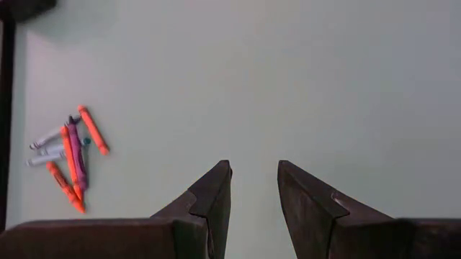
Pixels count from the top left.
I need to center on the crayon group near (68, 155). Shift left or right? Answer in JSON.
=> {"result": "left"}
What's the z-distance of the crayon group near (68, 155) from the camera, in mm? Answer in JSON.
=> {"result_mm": 276}
